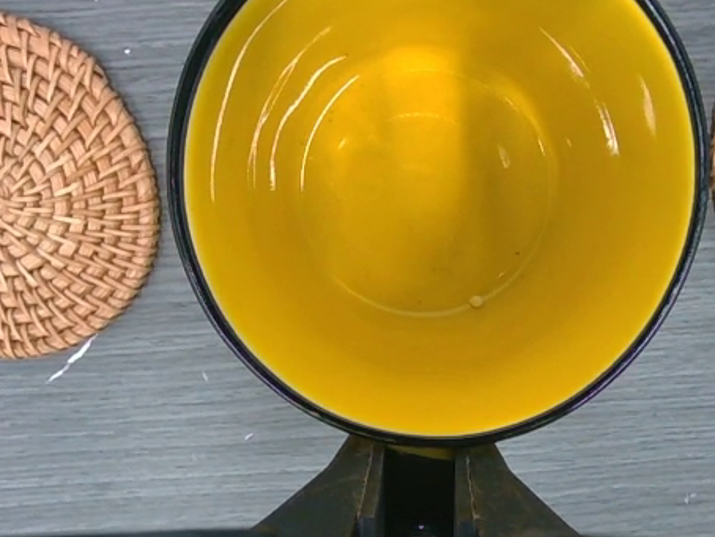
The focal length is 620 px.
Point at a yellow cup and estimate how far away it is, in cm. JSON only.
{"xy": [435, 181], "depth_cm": 14.6}
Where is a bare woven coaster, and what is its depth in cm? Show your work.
Pixel: (37, 174)
Endpoints: (39, 27), (39, 353)
Apparent size = 353 - 27 = 326 px
Physical size ≈ 9.4 cm
Distance = focal length × physical size / apparent size = 620 × 9.4 / 326 = 17.9 cm
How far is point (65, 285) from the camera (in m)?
0.188
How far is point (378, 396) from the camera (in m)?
0.112
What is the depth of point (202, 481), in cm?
21.1
